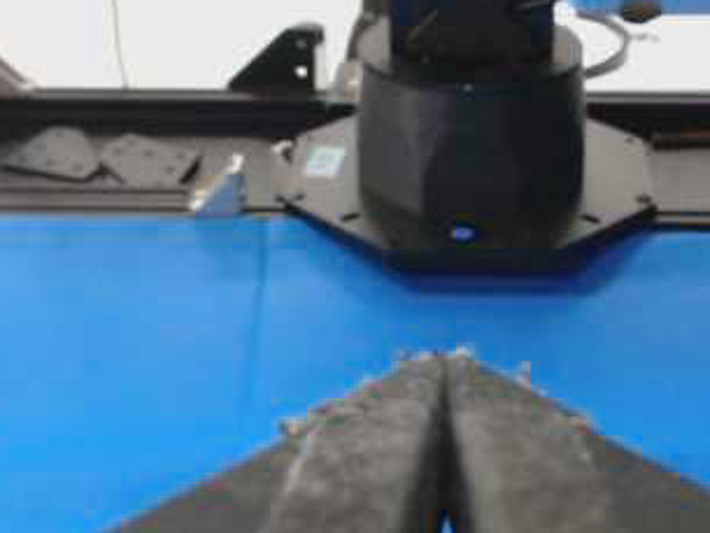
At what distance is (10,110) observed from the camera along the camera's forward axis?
0.980 metres

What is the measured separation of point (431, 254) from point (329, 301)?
59 mm

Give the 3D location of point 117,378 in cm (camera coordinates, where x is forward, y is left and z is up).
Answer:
(69.6, 10.8, -5.1)

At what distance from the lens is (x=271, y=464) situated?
121 mm

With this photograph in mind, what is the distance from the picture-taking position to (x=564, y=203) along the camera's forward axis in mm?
814

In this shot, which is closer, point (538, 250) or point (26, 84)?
point (538, 250)

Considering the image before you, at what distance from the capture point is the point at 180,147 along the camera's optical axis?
940 mm

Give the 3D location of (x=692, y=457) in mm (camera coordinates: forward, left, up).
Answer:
(114, -26, -15)

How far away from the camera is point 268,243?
80.8 centimetres

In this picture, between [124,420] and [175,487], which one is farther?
[124,420]

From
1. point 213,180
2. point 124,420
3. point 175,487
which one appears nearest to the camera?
point 175,487

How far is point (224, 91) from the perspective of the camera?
986 mm

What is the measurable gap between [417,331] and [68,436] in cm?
17.3

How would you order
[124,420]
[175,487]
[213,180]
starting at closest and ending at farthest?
[175,487] → [124,420] → [213,180]

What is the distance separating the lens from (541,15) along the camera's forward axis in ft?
2.546

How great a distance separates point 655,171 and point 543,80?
0.444ft

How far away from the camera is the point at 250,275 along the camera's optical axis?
77.7cm

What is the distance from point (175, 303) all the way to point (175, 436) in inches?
4.51

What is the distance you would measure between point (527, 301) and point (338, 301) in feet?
0.307

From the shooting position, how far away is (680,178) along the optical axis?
2.874 feet

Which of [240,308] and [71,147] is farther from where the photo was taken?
[71,147]

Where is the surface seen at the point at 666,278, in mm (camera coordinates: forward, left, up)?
(765, -159, -6)

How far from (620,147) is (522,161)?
0.351 feet
